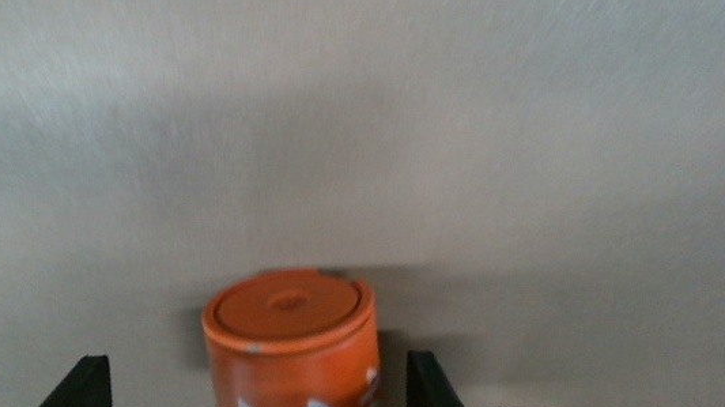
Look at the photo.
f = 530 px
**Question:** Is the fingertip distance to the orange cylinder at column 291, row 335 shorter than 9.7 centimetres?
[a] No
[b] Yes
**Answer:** b

